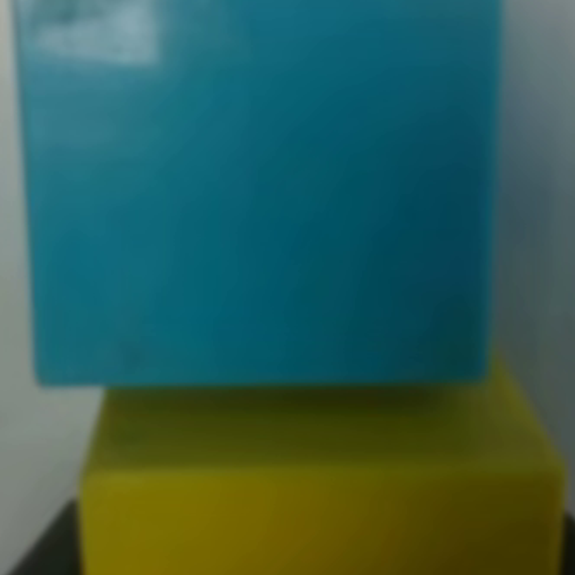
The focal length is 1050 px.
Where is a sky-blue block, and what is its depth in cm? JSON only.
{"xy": [258, 92], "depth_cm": 9.0}
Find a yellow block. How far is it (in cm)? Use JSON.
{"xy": [347, 539], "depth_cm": 9.1}
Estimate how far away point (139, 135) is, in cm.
9.0
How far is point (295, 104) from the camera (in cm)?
9.0
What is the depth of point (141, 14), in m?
0.089
